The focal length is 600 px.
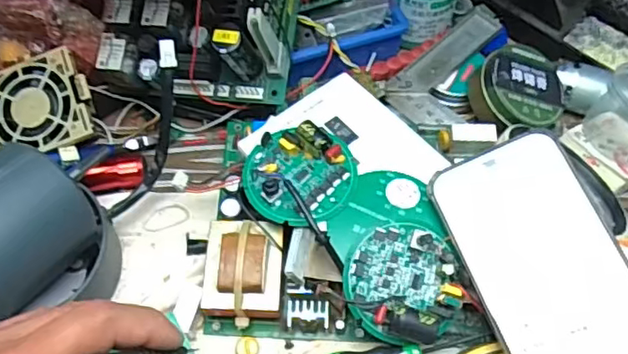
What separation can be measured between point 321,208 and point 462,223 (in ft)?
0.28

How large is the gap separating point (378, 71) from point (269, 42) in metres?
0.12

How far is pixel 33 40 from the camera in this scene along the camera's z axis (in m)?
0.42

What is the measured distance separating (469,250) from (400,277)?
43 mm

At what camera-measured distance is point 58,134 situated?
39.9 centimetres

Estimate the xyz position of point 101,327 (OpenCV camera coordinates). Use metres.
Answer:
(-0.083, 0.059, 0.231)

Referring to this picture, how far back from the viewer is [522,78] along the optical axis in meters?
0.45

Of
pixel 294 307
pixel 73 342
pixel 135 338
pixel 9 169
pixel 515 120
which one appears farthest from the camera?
pixel 515 120

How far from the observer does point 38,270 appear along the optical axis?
0.34 meters

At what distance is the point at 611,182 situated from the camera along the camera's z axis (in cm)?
42.5

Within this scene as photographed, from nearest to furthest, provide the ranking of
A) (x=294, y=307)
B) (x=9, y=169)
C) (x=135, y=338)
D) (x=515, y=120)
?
(x=135, y=338) < (x=9, y=169) < (x=294, y=307) < (x=515, y=120)

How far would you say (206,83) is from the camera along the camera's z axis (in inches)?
16.85

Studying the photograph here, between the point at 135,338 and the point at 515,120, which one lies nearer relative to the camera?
the point at 135,338

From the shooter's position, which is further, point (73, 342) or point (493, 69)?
point (493, 69)

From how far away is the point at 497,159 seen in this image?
36.5cm

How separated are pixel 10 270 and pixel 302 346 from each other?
177 mm

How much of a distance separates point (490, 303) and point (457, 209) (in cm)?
5.7

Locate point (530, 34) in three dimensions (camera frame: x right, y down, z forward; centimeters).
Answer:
(18.5, -12.2, 52.9)

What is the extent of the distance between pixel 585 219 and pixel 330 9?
0.25 meters

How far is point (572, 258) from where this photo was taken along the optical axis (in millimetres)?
339

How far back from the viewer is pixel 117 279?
39.7 cm

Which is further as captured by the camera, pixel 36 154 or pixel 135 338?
pixel 36 154

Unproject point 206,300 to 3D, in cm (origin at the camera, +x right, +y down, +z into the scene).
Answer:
(-6.6, 7.6, 36.7)
